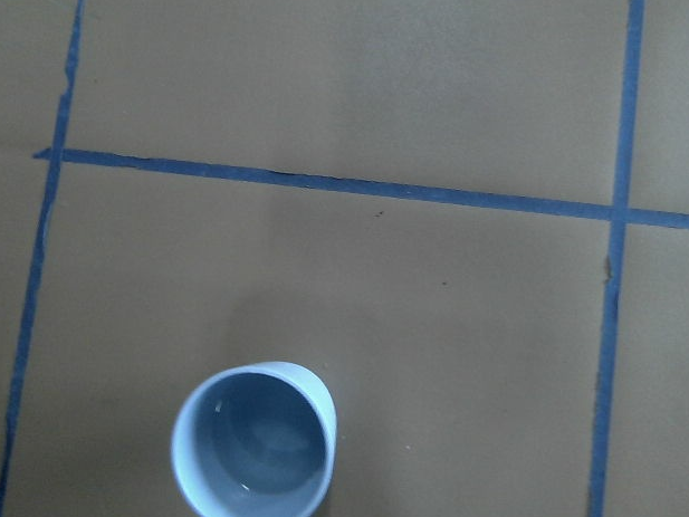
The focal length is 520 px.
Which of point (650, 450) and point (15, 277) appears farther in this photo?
point (15, 277)

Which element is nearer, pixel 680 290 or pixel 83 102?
pixel 680 290

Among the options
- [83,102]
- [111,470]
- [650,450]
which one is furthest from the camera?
[83,102]

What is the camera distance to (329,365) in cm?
35.3

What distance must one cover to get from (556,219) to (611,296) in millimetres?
62

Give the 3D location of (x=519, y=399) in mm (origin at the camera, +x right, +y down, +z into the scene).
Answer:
(116, 93, 341)

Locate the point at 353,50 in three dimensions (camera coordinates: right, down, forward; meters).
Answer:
(0.006, -0.149, 0.369)

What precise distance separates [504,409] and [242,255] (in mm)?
205

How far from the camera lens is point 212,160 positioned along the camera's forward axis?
0.371 meters

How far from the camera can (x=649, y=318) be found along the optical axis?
33.8 centimetres

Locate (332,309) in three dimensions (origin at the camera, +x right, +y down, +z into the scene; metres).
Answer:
(-0.008, 0.035, 0.355)

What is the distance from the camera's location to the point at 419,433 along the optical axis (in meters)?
0.345

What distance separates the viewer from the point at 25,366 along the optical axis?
0.369 meters

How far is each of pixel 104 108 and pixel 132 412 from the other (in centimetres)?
22.0

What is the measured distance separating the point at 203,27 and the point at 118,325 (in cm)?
22.5

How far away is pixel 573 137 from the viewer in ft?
1.151

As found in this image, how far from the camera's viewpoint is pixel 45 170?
38.0 cm

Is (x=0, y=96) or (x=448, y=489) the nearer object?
(x=448, y=489)

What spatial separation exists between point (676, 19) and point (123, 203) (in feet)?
1.340

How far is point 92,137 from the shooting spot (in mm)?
379

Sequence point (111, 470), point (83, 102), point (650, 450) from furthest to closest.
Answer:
1. point (83, 102)
2. point (111, 470)
3. point (650, 450)

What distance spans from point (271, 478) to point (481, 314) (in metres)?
0.169

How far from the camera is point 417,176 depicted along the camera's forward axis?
0.358 metres
